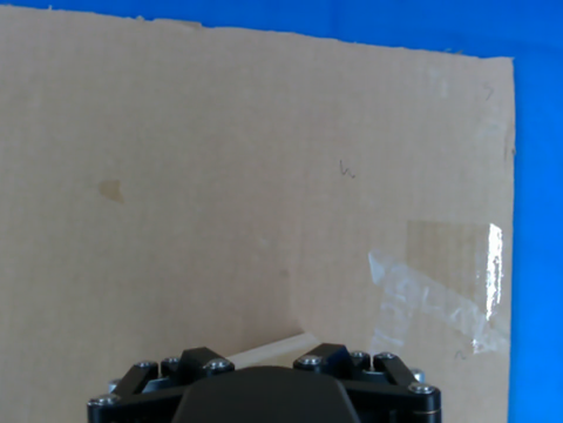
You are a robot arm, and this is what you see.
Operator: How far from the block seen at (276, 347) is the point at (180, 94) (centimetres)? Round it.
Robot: ~16 cm
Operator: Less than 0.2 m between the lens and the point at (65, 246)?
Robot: no
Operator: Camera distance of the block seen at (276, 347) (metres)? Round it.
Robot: ~0.29 m
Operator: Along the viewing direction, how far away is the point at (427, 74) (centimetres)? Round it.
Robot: ~34 cm
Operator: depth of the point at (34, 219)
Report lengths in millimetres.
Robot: ~295 mm
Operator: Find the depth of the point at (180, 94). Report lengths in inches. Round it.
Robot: ~12 in
